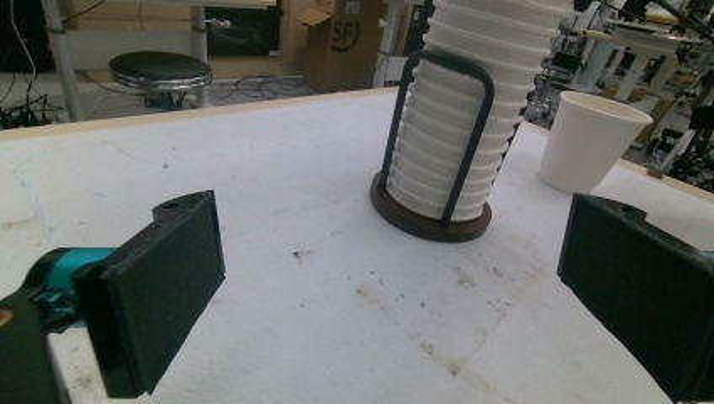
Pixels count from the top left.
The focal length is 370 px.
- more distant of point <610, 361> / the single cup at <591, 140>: The single cup at <591, 140>
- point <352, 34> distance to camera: 253 cm
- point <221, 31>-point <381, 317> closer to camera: Point <381, 317>
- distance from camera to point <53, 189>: 26 cm
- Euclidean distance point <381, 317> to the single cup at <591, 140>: 30 cm
